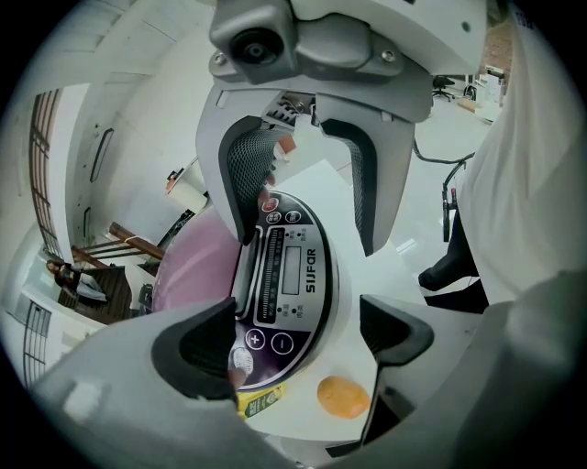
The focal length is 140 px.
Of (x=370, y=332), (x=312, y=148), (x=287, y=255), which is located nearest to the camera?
(x=370, y=332)

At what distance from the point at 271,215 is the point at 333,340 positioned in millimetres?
256

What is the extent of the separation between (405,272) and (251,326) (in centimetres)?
27.4

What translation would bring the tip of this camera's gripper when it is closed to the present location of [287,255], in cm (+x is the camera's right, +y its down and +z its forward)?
(-1.5, -3.3, 0.3)

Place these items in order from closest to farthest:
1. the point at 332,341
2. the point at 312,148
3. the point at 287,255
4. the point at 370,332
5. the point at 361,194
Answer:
the point at 370,332
the point at 361,194
the point at 287,255
the point at 332,341
the point at 312,148

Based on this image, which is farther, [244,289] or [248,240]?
[248,240]

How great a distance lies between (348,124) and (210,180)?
105 mm

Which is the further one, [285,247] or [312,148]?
[312,148]

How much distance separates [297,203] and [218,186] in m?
0.080

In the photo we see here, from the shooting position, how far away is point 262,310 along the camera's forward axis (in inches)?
3.60

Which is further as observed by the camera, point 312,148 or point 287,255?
point 312,148

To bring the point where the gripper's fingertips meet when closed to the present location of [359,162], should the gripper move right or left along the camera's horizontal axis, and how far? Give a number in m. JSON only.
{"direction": "right", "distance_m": 0.035}

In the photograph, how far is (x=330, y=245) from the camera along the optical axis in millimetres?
118

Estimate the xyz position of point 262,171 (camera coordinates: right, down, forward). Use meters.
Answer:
(-0.032, -0.056, 0.124)

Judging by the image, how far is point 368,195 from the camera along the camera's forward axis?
0.087 metres

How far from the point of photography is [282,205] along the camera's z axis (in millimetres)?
148

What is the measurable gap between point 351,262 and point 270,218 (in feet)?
0.717

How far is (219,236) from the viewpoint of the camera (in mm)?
132

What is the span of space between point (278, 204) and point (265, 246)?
5.3cm

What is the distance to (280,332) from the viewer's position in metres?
0.083

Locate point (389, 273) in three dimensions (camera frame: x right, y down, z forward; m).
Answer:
(0.180, 0.084, 0.231)

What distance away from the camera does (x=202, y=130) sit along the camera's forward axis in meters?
0.073

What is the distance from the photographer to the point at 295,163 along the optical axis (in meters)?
2.091

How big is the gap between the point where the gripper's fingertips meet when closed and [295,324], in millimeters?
29

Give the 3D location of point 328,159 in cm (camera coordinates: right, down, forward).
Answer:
(44.9, -96.7, 175.3)

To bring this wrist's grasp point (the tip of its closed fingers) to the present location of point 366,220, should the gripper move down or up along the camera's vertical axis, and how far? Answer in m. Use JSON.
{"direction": "up", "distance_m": 0.061}

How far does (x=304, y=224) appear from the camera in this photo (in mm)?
128
